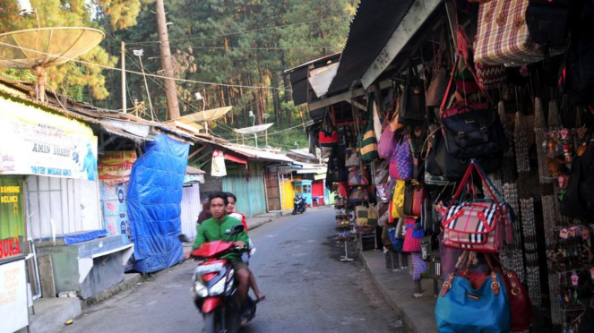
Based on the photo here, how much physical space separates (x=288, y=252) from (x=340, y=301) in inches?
260

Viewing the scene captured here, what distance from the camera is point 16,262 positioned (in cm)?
682

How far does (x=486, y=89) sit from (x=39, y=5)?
13.3 metres

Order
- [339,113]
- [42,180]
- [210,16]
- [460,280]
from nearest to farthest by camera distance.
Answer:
[460,280] < [42,180] < [339,113] < [210,16]

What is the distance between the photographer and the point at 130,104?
4459 centimetres

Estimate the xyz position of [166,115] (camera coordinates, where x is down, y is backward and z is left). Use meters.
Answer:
(-3.92, -42.94, 10.12)

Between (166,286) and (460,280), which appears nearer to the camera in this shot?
(460,280)

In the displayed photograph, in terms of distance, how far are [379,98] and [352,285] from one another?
10.5ft

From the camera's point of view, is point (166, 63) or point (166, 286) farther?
point (166, 63)

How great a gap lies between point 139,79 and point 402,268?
122 ft

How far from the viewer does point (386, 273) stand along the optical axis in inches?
358

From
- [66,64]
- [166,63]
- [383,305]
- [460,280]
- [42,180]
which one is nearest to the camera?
[460,280]

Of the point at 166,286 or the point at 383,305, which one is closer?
the point at 383,305

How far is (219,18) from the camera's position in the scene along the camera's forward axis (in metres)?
43.0

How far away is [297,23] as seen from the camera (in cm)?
4031

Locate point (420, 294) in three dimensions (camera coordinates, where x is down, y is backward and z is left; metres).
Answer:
(1.62, -7.03, -1.57)

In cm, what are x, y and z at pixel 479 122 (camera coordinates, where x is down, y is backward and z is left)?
(-35, -435, -143)

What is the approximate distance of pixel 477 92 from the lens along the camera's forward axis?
4.84 m

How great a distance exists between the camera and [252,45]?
4312 centimetres

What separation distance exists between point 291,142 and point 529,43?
48228 mm

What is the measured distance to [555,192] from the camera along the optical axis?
13.9 feet

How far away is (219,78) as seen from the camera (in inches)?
1670

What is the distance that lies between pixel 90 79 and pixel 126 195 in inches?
310
